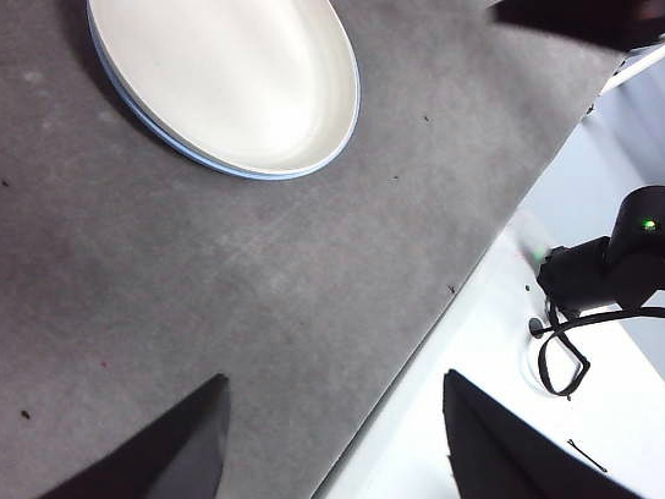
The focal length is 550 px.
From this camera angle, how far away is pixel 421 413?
0.412m

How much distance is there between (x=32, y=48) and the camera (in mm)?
327

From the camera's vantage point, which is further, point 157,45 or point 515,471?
point 157,45

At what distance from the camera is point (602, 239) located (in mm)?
507

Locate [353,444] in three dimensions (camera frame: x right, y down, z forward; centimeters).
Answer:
(1.4, 13.2, 37.4)

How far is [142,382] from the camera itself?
0.310 m

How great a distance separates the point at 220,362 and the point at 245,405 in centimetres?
3.0

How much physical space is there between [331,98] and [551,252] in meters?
0.277

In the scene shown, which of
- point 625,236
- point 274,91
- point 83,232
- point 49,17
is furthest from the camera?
point 625,236

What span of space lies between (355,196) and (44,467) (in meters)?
0.273

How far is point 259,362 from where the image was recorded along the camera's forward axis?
35.3cm

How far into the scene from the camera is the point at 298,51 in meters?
0.440

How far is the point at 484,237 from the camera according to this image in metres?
0.510

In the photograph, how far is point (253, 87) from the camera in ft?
1.334

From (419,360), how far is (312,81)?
0.234 m

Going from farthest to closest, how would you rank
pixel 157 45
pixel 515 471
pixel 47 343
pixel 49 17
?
pixel 157 45 > pixel 49 17 > pixel 47 343 > pixel 515 471

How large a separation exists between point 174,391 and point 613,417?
43.2 centimetres

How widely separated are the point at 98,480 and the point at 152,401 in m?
0.245

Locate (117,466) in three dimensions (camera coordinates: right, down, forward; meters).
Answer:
(-0.032, 0.033, 0.084)

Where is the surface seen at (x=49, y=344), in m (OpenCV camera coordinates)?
(-0.146, 0.049, 0.289)

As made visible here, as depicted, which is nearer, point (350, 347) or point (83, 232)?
point (83, 232)

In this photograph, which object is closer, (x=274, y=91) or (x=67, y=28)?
(x=67, y=28)

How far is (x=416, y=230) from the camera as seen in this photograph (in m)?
0.465
